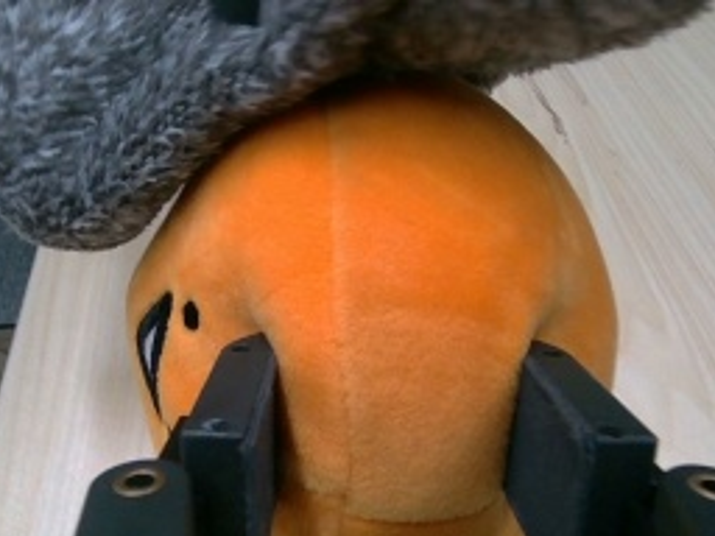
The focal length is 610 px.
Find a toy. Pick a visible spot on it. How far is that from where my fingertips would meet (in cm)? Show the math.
Where the fingertips would meet: at (377, 370), depth ≈ 11.2 cm
Toy: at (395, 266), depth ≈ 8.5 cm
Ahead = object depth − fingertip depth = 8.5 − 11.2 = -2.7 cm
Right of the fingertips ≈ 0.0 cm
Down from the fingertips ≈ -1.6 cm
Distance = √(ahead² + right² + down²) = √((-2.7)² + 0.0² + (-1.6)²) = 3.1 cm
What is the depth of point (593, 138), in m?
0.33
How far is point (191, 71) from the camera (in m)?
0.11
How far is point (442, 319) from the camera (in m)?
0.08
